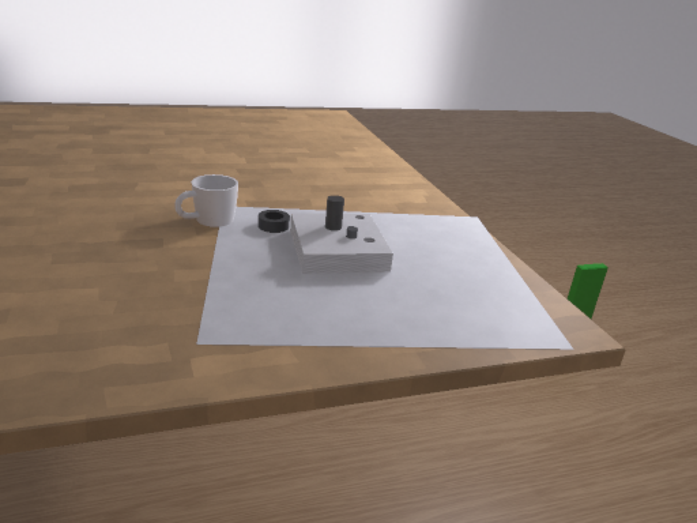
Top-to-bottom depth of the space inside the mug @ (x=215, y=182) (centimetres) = 6.2 cm
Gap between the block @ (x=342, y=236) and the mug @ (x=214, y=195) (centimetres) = 9.2 cm
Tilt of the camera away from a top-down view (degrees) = 63 deg
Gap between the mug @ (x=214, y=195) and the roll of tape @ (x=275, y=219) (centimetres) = 3.9 cm
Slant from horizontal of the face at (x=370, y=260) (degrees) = 87 deg
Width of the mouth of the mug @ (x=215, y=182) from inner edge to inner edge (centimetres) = 6.7 cm
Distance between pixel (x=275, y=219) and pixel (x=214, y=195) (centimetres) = 10.3 cm
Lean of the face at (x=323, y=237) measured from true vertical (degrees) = 90 deg
